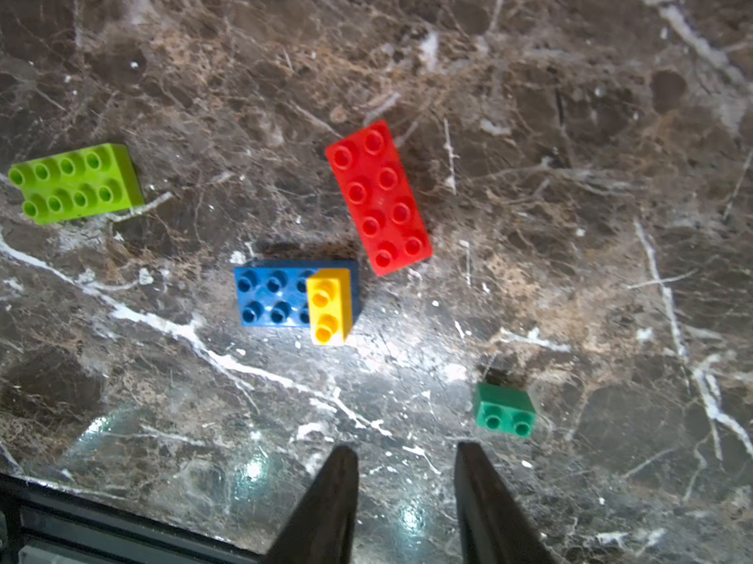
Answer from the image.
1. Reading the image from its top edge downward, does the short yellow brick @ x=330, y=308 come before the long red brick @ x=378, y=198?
No
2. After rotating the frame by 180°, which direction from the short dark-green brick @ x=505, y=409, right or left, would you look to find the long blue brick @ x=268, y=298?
Right
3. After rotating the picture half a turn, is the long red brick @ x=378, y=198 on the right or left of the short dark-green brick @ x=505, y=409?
Right
